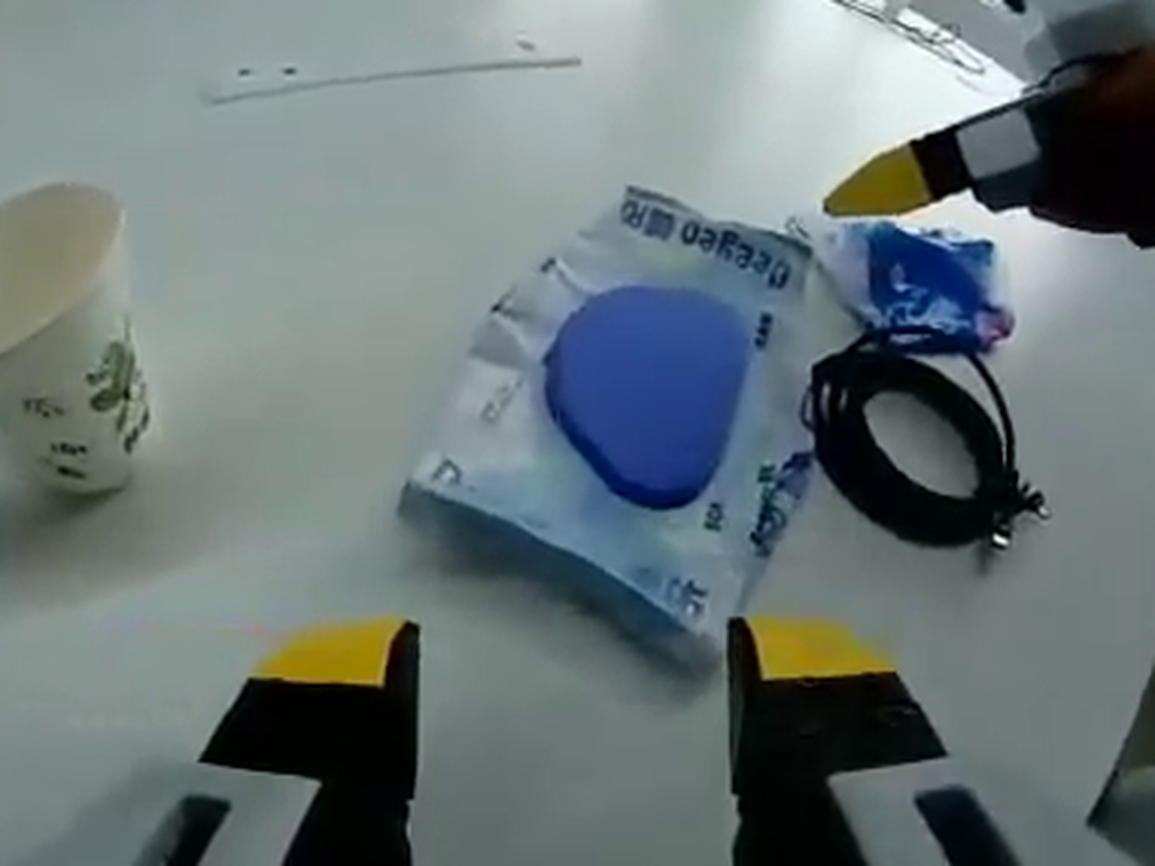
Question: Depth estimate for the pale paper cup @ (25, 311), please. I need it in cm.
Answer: about 14.4 centimetres

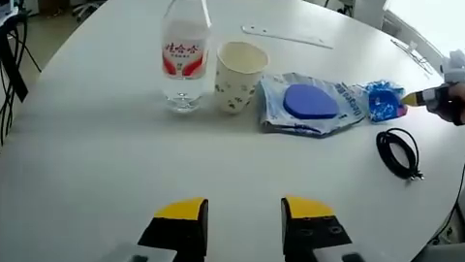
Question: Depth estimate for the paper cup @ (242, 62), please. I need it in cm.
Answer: about 27.8 centimetres

